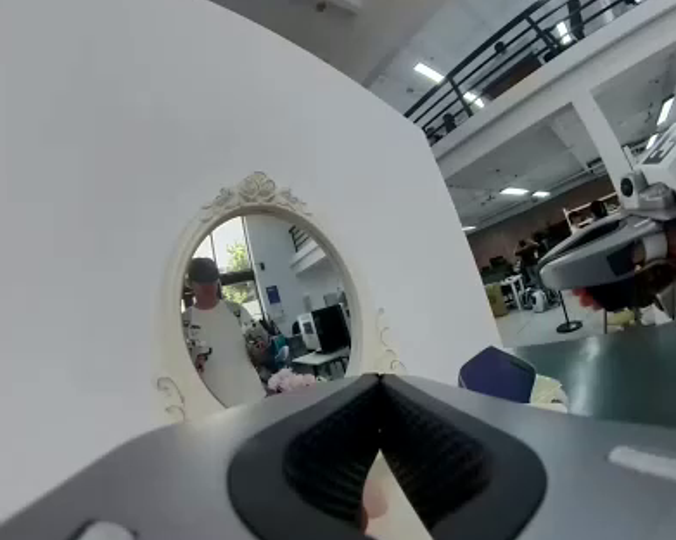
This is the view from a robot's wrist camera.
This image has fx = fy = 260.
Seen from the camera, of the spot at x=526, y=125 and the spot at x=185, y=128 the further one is the spot at x=526, y=125.
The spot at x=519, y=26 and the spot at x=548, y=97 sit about 116 centimeters from each other.
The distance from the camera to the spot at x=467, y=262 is 122 centimeters.
